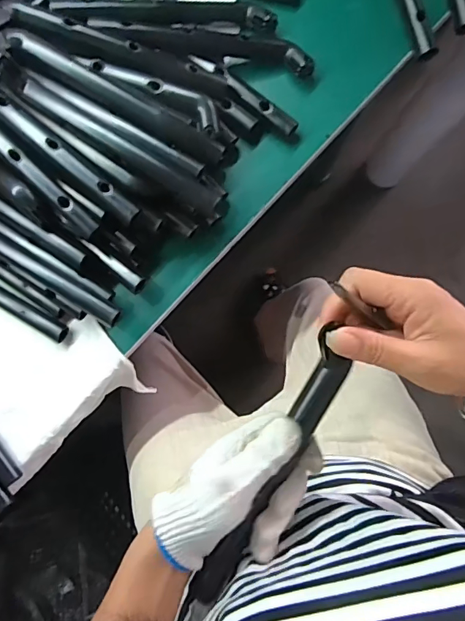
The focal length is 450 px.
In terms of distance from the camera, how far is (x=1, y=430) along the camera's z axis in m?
0.474

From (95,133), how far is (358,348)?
30.8 centimetres

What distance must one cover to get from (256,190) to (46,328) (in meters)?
0.284

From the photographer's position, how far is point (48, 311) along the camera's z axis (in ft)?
1.564

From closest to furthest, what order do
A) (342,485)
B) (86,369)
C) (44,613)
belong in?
(342,485) < (86,369) < (44,613)

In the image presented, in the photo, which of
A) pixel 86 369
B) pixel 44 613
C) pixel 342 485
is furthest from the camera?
pixel 44 613

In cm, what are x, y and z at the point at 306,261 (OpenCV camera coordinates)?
(20.4, -13.7, 136.4)

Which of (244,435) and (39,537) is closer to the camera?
(244,435)

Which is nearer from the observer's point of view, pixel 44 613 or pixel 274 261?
pixel 44 613

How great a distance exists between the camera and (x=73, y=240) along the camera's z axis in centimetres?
45.2

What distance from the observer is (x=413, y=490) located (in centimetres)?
44.7

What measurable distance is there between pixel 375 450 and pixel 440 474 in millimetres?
70

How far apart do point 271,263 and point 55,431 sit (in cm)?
92.8

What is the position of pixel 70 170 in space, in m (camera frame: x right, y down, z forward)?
(-0.159, -0.135, 0.430)

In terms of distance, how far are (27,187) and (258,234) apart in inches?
34.25

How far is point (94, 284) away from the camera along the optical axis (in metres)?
0.458

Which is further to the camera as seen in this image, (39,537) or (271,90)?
(39,537)

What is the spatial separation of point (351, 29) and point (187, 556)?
1.869ft

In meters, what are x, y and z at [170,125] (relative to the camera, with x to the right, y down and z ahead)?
(-0.064, -0.180, 0.452)

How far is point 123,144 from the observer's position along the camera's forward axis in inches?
16.74

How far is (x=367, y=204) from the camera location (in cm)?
133.1

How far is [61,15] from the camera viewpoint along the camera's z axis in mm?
454

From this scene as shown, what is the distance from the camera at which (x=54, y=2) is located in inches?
17.95
